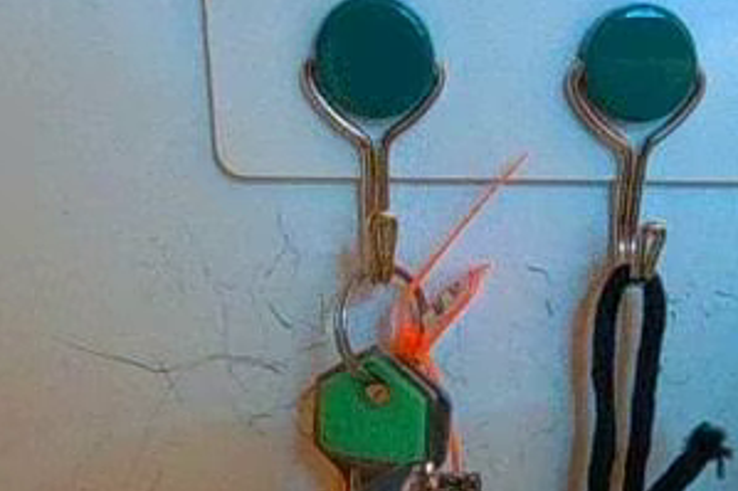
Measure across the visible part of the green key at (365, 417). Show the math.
Actual span ≈ 1.8 cm
Edge pixels: (314, 432), (442, 395)
Span in pixels = √((442 - 314)² + (432 - 395)²) = 133 px
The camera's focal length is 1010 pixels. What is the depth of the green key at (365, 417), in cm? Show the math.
Depth = focal length × actual span / span in pixels = 1010 × 1.8 / 133 = 13.7 cm
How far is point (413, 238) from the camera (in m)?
0.132
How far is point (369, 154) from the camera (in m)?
0.126
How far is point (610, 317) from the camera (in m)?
0.134
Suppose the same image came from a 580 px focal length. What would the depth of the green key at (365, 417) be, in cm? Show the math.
Depth = focal length × actual span / span in pixels = 580 × 1.8 / 133 = 7.8 cm
